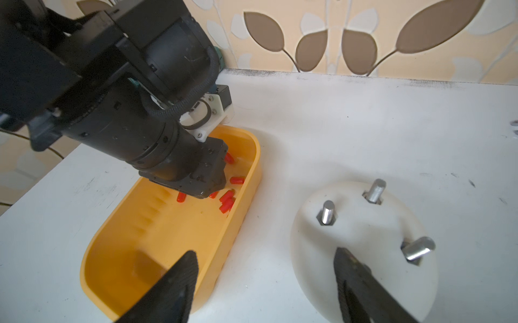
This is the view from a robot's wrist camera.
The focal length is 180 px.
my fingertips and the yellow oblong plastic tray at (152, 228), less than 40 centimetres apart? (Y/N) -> Y
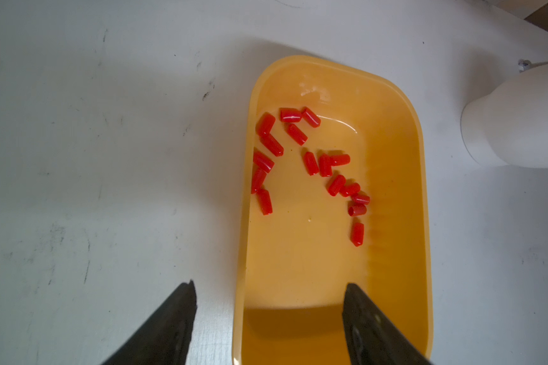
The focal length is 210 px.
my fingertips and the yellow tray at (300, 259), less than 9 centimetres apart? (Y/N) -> N
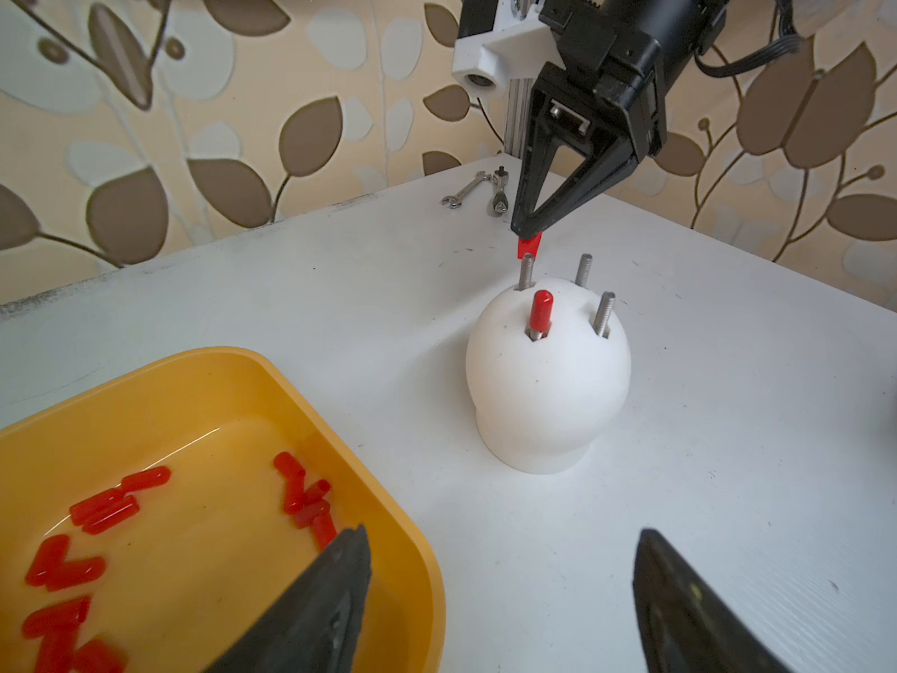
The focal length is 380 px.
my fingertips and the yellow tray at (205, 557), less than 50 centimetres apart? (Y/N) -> Y
